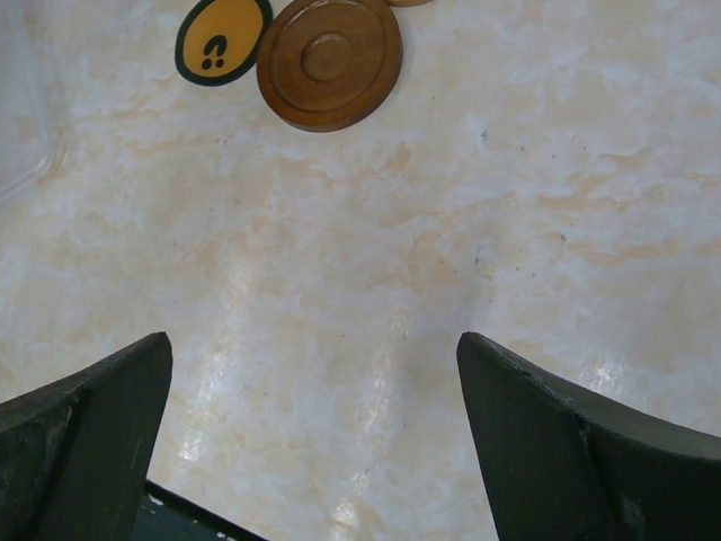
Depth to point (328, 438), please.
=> About 33 cm.
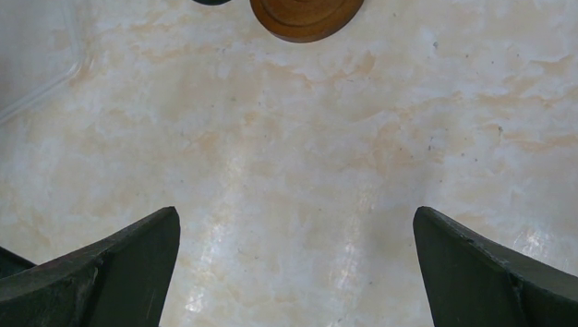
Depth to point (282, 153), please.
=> About 35 cm.
